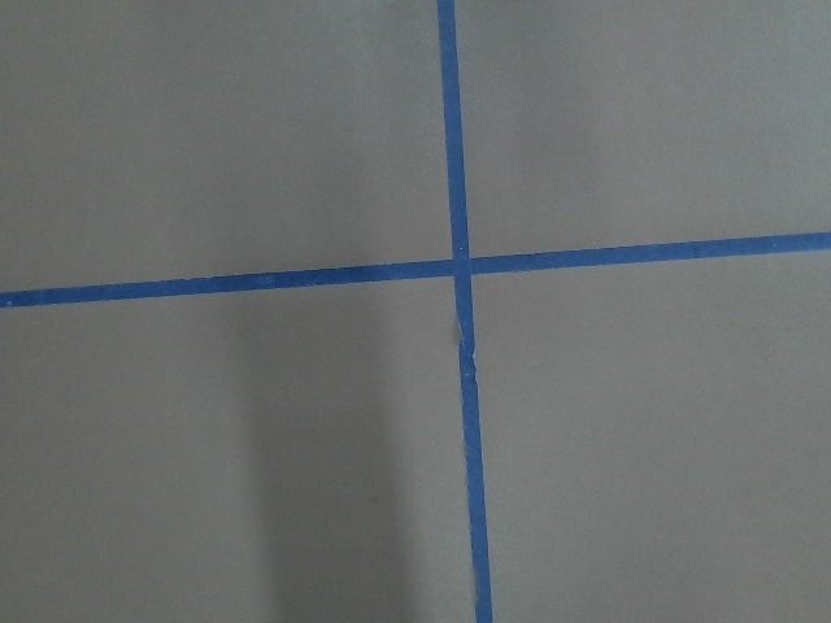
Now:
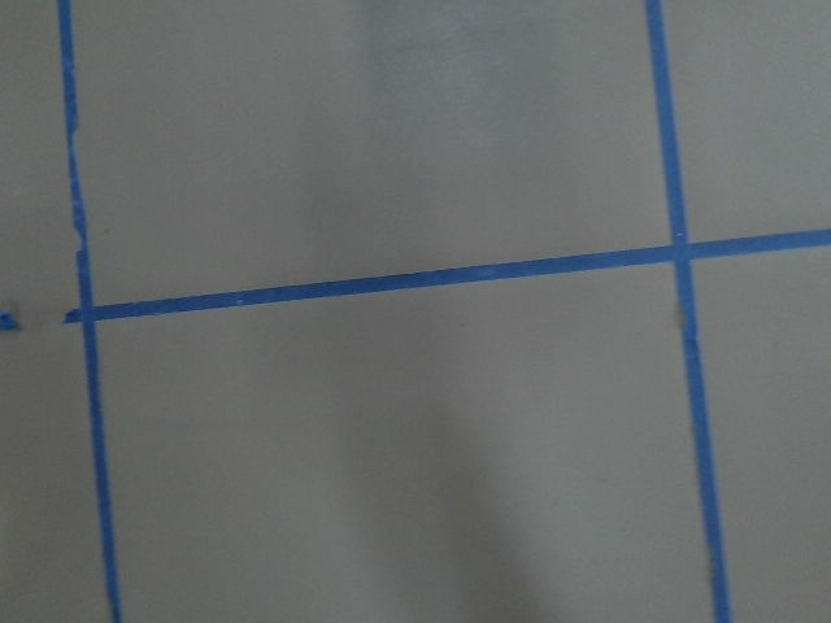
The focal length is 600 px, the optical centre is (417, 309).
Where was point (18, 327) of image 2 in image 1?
out of view
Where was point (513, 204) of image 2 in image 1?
[294, 210]
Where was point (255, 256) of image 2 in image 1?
[24, 254]
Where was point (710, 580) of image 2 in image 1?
[482, 602]
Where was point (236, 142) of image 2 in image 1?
[8, 131]
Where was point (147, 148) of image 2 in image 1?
out of view
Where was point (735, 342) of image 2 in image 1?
[513, 360]
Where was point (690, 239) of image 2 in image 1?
[471, 253]
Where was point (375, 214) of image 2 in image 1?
[152, 215]
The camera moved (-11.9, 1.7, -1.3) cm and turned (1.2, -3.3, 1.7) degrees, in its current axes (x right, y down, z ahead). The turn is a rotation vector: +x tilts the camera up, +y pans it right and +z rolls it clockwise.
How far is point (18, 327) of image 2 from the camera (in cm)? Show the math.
In image 1: out of view, so can't triangulate
Depth: about 43.2 cm
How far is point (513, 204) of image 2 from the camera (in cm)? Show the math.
In image 1: (294, 210)
Lens distortion: small
Without the rotation = (294, 210) rotated by (-1.2, 3.3, -1.7) degrees = (327, 227)
Disparity in x = 327 - 513 = -186 px
Pixels from centre = 327 - 417 = -90 px
Depth = (focal length * move right - pixels from centre * move ahead) / disparity = (600 * (-11.9) - (-90) * (-1.3)) / (-186) = (-7140 - 117) / (-186) = -7257 / (-186) = 39.0 cm
